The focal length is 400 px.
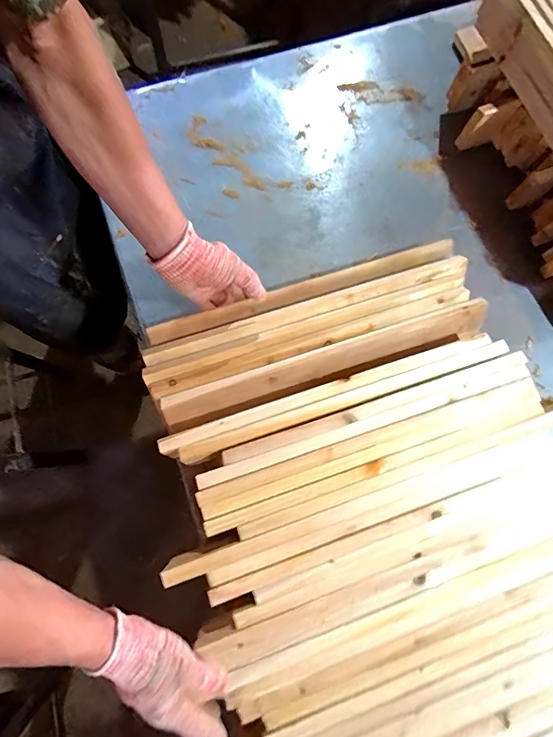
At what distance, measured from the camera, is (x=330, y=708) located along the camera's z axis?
46.9 cm

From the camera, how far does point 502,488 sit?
1.747ft

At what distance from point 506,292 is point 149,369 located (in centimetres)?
59.3

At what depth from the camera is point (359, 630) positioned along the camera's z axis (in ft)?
1.583

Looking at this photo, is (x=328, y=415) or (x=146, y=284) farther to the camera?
(x=146, y=284)

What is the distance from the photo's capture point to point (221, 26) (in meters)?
1.528

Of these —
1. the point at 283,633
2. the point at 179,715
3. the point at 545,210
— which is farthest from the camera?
the point at 545,210

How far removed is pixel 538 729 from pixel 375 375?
460 millimetres

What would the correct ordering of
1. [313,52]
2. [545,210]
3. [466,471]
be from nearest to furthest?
1. [466,471]
2. [545,210]
3. [313,52]

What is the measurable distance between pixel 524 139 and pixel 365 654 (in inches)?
31.00

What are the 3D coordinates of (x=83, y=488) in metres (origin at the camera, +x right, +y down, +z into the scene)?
(-0.580, 0.359, 1.194)

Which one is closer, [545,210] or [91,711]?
[545,210]

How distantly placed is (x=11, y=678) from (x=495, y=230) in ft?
5.201

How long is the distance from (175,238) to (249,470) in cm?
29.9

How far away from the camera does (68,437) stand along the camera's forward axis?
1.234 metres

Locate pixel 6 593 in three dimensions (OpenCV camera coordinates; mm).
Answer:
(-217, 181, 319)

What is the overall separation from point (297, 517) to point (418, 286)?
37.6cm

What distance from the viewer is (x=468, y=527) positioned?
1.691 feet

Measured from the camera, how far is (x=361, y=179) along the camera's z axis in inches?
27.18

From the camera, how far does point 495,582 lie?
502 mm

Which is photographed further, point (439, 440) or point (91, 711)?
point (91, 711)

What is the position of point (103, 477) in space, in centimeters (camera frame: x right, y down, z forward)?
(-53.4, 33.8, 122.9)

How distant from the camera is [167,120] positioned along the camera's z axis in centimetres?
70.2
